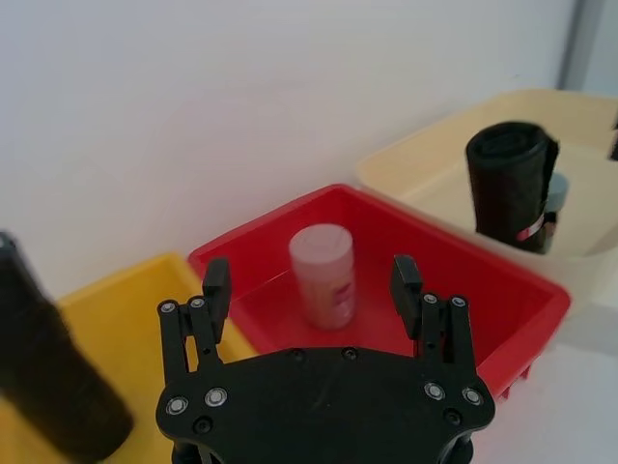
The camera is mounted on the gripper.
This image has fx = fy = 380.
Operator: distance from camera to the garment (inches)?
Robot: I don't see the garment anywhere in the frame.
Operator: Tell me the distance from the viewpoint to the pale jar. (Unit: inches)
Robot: 11.5 inches, roughly.
